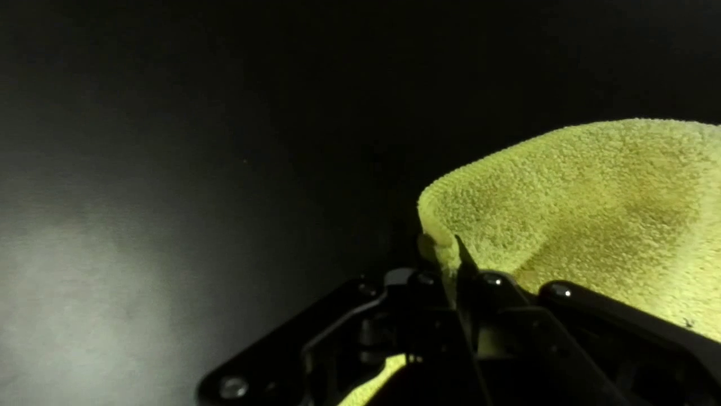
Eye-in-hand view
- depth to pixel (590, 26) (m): 0.179
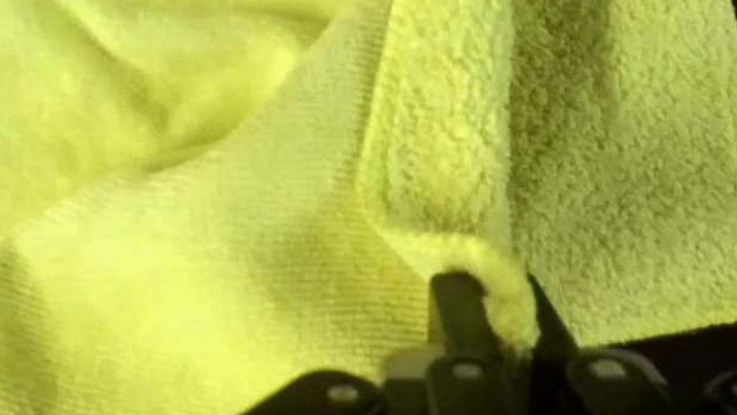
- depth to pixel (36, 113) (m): 0.219
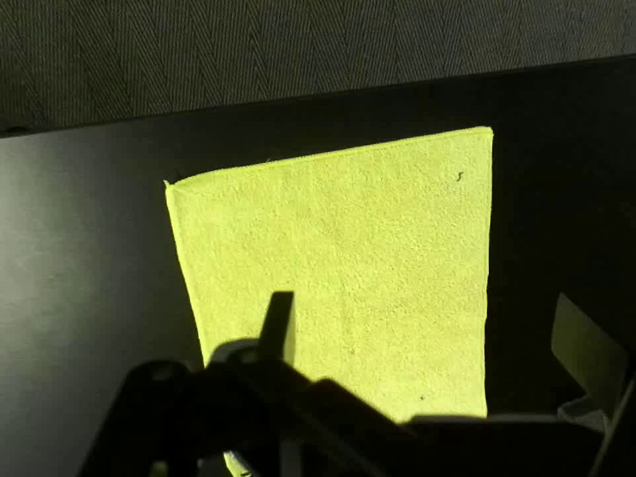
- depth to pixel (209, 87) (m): 1.095
